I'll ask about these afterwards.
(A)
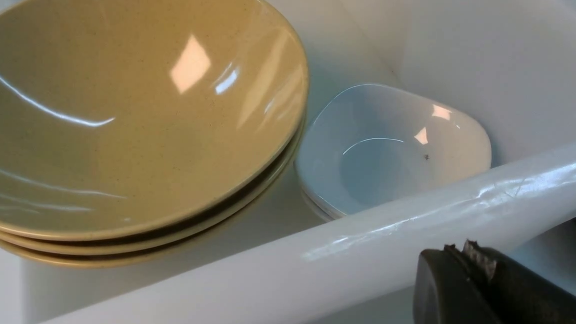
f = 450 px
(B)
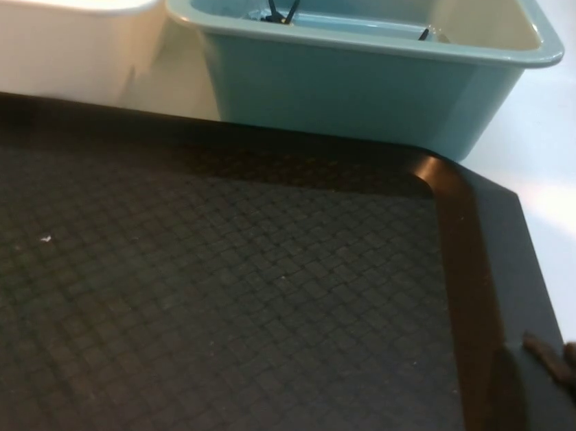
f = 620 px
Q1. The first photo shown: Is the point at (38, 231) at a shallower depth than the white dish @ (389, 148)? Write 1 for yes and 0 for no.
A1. 1

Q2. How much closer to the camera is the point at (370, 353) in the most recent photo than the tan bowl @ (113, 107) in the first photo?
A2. 5.1 cm

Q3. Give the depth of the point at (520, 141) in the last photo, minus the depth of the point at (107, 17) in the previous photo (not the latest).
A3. 11.6 cm

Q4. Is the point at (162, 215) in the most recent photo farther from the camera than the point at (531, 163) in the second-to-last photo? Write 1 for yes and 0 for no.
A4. 1

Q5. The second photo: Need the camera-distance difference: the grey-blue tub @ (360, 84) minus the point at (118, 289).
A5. About 6.2 cm

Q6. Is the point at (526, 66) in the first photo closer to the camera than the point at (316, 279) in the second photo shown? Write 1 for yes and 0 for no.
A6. 1

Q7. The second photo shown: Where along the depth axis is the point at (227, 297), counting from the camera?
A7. About 30.6 cm

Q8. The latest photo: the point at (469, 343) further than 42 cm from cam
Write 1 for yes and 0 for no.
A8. 0

